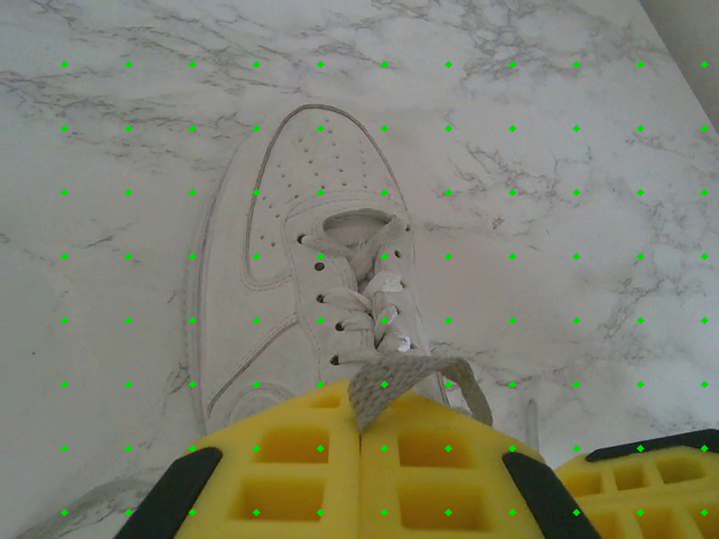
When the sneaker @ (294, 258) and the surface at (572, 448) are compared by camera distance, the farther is the surface at (572, 448).
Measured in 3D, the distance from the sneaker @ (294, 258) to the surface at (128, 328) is eight centimetres.
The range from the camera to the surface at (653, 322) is thirty-four centimetres.
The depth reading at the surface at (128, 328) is nineteen centimetres.
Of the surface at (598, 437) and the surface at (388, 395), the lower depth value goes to the surface at (388, 395).
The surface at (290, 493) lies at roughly six centimetres from the camera.
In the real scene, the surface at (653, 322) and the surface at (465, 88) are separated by twenty-four centimetres, point to point.
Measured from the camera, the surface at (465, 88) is thirty-five centimetres away.
